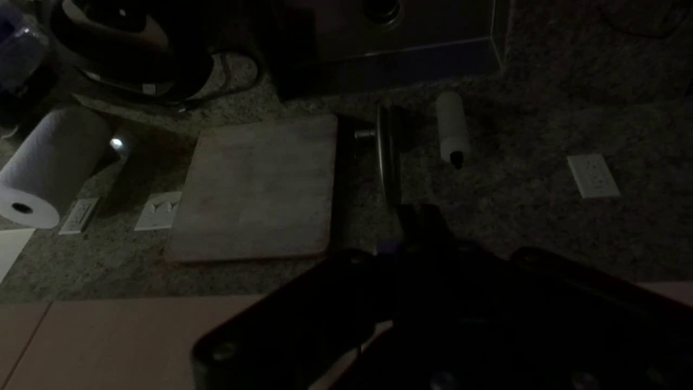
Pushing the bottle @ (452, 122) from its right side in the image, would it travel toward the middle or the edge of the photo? the middle
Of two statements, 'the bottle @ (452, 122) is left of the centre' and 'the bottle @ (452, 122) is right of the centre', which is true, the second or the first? the second
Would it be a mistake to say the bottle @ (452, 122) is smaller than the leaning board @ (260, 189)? no
